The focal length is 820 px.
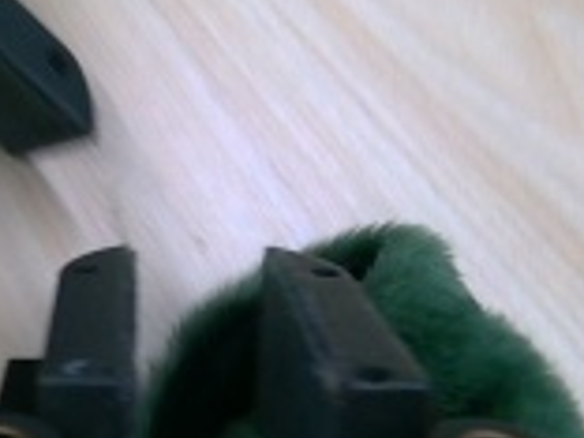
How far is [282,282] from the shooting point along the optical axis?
0.285 feet

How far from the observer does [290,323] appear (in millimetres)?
81

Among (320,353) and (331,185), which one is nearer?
(320,353)

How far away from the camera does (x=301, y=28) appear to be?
153mm

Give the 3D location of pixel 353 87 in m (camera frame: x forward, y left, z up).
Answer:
(0.148, -0.010, 0.023)

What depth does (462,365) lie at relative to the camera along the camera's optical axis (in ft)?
0.290

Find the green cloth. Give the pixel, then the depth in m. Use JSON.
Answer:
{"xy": [447, 327], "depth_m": 0.090}

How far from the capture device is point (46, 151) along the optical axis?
0.434ft

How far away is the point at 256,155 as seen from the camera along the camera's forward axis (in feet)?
0.456

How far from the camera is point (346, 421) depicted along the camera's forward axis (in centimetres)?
6.8

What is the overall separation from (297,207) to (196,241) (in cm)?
1.8

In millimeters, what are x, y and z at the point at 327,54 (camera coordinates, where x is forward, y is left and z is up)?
(151, -6, 29)

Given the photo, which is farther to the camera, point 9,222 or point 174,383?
point 9,222

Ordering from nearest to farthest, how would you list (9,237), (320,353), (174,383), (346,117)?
(320,353) < (174,383) < (9,237) < (346,117)

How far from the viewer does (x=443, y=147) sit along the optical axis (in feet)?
0.478

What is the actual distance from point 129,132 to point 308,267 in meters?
0.058

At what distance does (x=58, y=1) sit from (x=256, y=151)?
0.048 m
